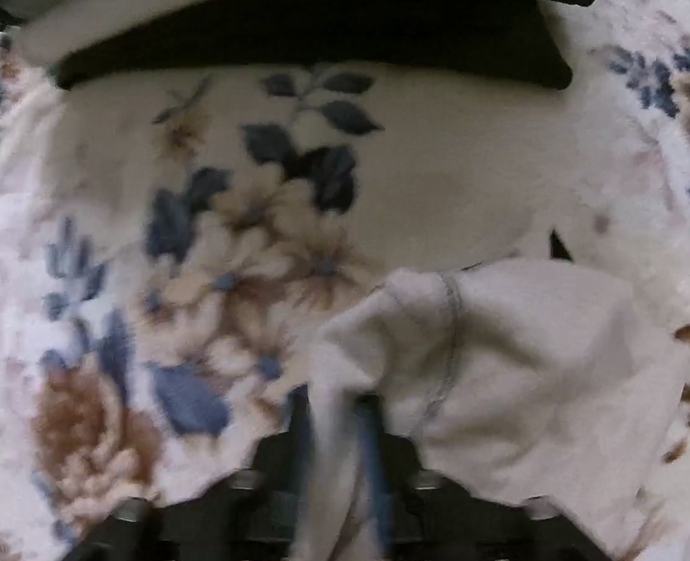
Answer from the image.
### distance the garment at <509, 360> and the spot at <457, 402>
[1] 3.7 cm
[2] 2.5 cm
2

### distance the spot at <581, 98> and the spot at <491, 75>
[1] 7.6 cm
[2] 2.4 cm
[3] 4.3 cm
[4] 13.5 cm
3

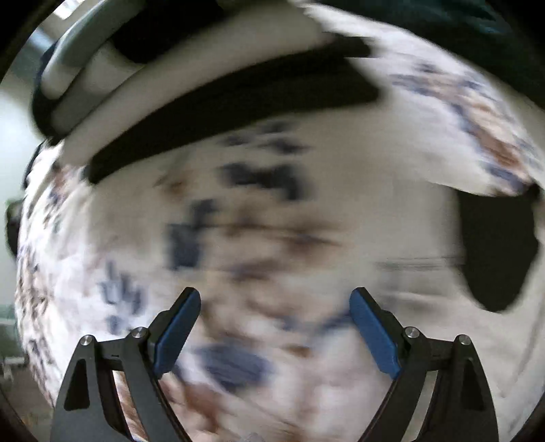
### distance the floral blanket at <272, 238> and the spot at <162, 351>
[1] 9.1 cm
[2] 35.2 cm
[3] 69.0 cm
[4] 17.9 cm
1

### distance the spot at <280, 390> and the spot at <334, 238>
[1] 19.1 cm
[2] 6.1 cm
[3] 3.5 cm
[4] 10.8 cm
4

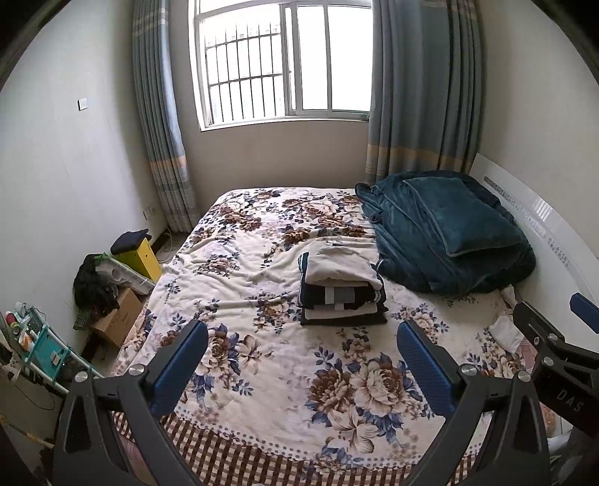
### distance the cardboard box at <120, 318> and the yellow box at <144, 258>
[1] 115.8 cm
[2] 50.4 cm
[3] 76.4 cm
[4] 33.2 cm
2

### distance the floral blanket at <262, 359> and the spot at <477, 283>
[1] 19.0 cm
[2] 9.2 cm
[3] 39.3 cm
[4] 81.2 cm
4

